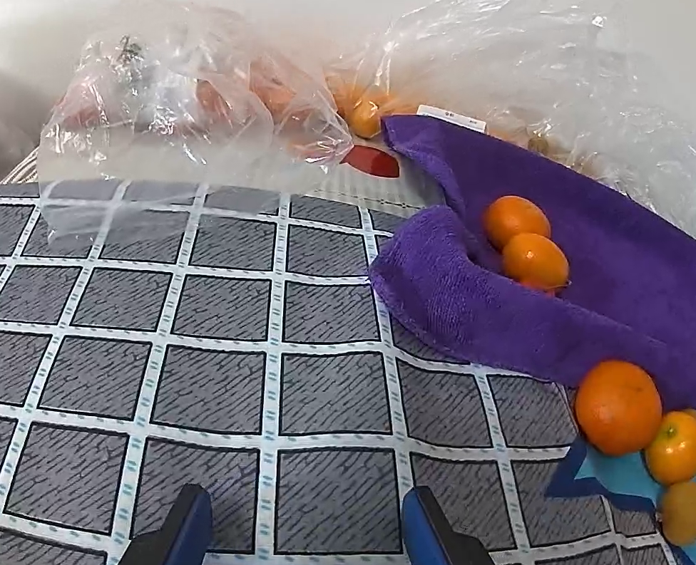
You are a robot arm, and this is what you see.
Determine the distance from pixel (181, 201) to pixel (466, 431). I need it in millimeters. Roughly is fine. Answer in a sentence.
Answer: The Euclidean distance from pixel (181, 201) to pixel (466, 431) measures 166 millimeters.
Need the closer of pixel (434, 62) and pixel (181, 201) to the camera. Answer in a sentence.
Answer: Looking at pixel (434, 62) and pixel (181, 201), what sits nearer the lens is pixel (181, 201).
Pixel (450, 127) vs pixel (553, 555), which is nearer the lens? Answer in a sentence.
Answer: Of pixel (450, 127) and pixel (553, 555), the one in front from the camera's view is pixel (553, 555).
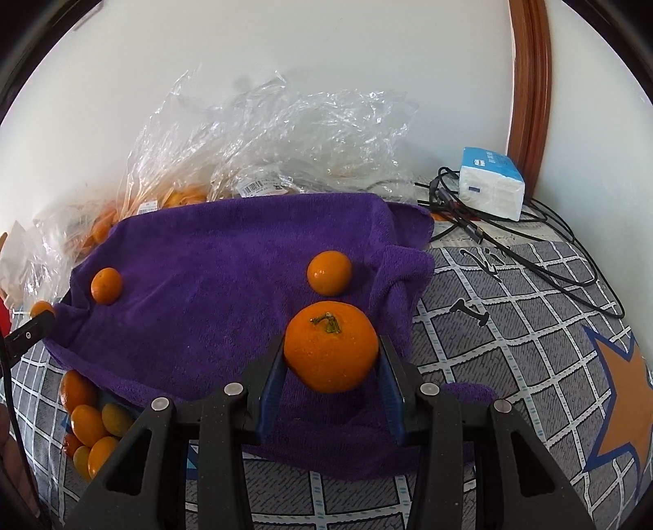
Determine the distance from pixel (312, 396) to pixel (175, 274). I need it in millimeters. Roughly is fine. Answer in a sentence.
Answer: The Euclidean distance from pixel (312, 396) to pixel (175, 274) measures 173 millimeters.
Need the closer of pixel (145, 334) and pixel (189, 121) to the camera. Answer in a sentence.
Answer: Looking at pixel (145, 334) and pixel (189, 121), what sits nearer the lens is pixel (145, 334).
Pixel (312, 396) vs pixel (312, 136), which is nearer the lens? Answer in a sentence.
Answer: Of pixel (312, 396) and pixel (312, 136), the one in front from the camera's view is pixel (312, 396).
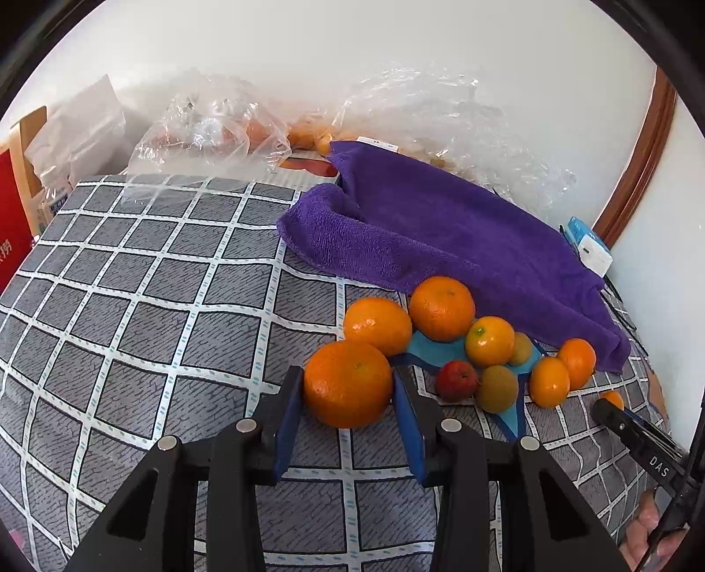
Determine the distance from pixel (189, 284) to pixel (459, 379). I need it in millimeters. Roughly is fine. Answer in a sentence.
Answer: The Euclidean distance from pixel (189, 284) to pixel (459, 379) measures 159 millimeters.
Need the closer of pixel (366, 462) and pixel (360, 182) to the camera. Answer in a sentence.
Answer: Looking at pixel (366, 462) and pixel (360, 182), what sits nearer the lens is pixel (366, 462).
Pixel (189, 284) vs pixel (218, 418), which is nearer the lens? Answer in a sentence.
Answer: Of pixel (189, 284) and pixel (218, 418), the one in front from the camera's view is pixel (218, 418).
